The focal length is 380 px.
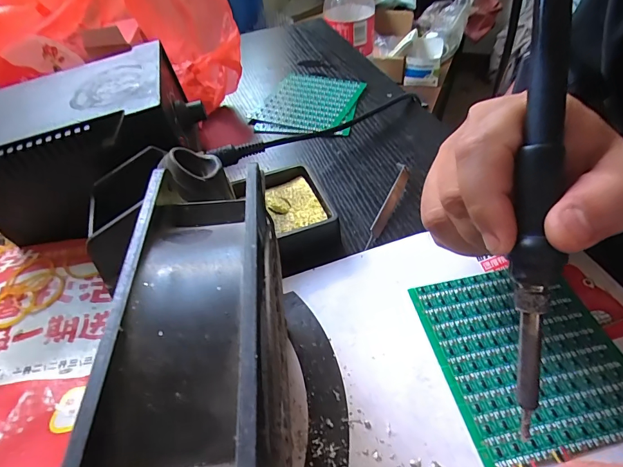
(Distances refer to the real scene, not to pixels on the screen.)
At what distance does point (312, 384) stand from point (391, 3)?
1143mm

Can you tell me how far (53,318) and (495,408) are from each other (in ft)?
0.85

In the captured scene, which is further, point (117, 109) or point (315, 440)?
point (117, 109)

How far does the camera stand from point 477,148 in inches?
6.00

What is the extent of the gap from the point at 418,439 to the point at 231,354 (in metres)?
0.13

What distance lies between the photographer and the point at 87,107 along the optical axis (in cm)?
24.8

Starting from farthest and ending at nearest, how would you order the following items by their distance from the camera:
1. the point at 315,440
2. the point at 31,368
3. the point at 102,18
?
the point at 102,18
the point at 31,368
the point at 315,440

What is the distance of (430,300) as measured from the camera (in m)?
0.23

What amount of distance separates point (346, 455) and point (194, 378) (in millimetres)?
119

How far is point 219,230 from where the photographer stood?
144 mm

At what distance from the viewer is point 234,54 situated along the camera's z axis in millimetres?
364

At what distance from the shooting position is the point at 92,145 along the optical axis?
24.4cm

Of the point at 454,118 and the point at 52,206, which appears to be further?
the point at 454,118

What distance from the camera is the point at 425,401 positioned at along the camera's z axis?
0.637ft

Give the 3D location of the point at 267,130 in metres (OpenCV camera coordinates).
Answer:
(-0.043, -0.100, 0.373)

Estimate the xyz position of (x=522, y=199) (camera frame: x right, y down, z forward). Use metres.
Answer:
(0.086, -0.014, 0.155)

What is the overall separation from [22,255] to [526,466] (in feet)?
1.09

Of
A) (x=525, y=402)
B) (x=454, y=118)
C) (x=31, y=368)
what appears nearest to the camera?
(x=525, y=402)

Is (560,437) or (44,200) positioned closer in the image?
(560,437)

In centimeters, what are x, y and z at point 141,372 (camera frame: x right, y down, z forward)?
(-4.2, 3.4, 9.4)

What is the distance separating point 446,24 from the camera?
94.8cm

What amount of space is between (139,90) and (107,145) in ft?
0.14

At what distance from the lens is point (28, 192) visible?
0.831 feet
